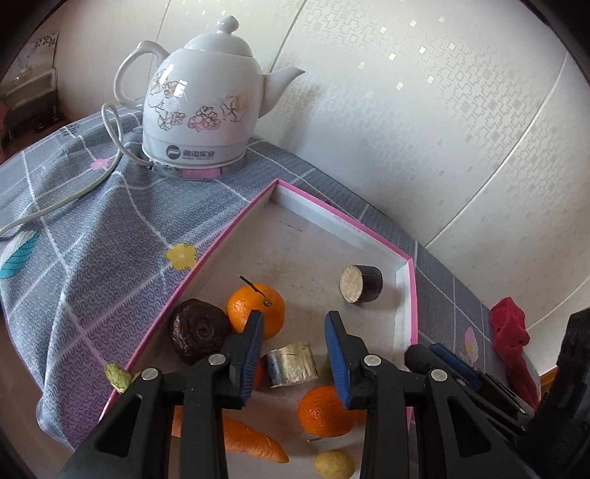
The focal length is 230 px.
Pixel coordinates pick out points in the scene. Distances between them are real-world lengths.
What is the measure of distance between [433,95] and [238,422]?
0.409 metres

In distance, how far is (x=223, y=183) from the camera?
0.250m

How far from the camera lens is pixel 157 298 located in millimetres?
141

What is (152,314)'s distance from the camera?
0.134m

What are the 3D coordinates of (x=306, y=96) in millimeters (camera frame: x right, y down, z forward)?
(21, -257, 296)

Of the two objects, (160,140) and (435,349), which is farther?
(160,140)

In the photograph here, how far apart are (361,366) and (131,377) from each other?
10.8 centimetres

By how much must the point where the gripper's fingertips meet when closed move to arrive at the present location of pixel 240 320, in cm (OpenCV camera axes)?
(-3.2, 0.5, 0.3)

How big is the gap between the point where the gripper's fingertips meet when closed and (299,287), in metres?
0.068

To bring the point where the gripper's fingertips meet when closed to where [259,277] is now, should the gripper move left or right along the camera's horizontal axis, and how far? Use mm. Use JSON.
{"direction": "left", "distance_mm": 28}

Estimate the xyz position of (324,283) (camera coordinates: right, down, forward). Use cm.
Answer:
(3.0, 2.6, 21.2)

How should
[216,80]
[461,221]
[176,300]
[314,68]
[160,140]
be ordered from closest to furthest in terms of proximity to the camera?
[176,300], [216,80], [160,140], [314,68], [461,221]

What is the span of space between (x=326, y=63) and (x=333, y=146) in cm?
14.2

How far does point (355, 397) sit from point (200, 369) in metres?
0.055

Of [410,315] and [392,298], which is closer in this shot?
[410,315]

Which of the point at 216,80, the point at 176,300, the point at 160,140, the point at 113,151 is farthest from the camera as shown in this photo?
the point at 113,151

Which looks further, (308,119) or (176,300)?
(308,119)

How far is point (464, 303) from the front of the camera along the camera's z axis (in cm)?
30.3

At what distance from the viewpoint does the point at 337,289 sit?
8.41 inches

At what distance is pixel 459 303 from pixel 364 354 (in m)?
0.330

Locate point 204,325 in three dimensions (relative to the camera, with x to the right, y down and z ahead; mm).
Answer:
(-53, 41, 123)

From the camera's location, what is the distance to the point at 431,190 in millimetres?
298

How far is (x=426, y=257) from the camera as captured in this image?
12.91 inches

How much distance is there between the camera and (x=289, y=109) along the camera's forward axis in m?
0.321

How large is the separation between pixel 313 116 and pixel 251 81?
0.152 metres

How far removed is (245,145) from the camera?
0.858 feet

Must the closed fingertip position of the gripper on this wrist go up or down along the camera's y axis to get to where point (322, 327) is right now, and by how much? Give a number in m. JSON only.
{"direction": "down", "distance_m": 0.024}
